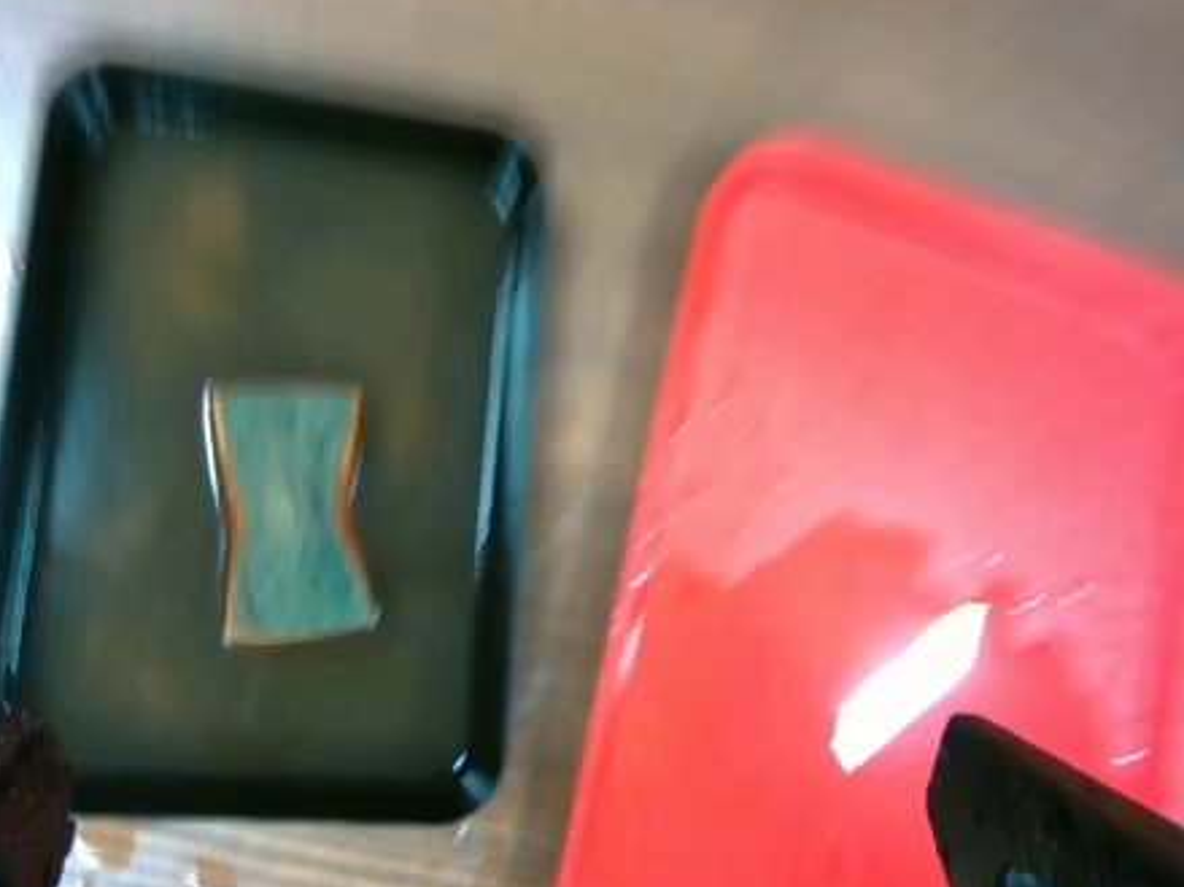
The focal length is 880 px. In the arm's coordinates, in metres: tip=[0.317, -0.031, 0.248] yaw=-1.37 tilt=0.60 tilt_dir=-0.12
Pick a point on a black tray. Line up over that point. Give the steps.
Black tray: at (284, 238)
Going straight down, the gripper lands at: (364, 612)
Offset right in the picture ~ -0.034 m
Offset up in the picture ~ 0.147 m
Picture right, in the arm's axes = (cos(yaw), sin(yaw)) = (cos(-1.37), sin(-1.37)) = (0.199, -0.980)
Picture up, in the arm's axes = (-sin(yaw), cos(yaw)) = (0.980, 0.199)
Move = offset right * picture right + offset up * picture up = -0.034 * (0.199, -0.980) + 0.147 * (0.980, 0.199) = (0.137, 0.063) m
New position = tip + move = (0.317, -0.031) + (0.137, 0.063) = (0.454, 0.032) m
Distance to move = sqrt(0.137**2 + 0.063**2) = 0.151 m
Lined up already (within 0.02 m)? 0.151 >= 0.02, so no
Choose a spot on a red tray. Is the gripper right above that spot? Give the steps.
Red tray: at (942, 448)
Going straight down, the gripper lands at: (364, 612)
Offset right in the picture ~ 0.271 m
Offset up in the picture ~ 0.071 m
Picture right, in the arm's axes = (cos(yaw), sin(yaw)) = (cos(-1.37), sin(-1.37)) = (0.199, -0.980)
Picture up, in the arm's axes = (-sin(yaw), cos(yaw)) = (0.980, 0.199)
Move = offset right * picture right + offset up * picture up = 0.271 * (0.199, -0.980) + 0.071 * (0.980, 0.199) = (0.124, -0.251) m
New position = tip + move = (0.317, -0.031) + (0.124, -0.251) = (0.441, -0.282) m
Distance to move = sqrt(0.124**2 + (-0.251)**2) = 0.280 m
Lined up (within 0.02 m)? 0.280 >= 0.02, so no
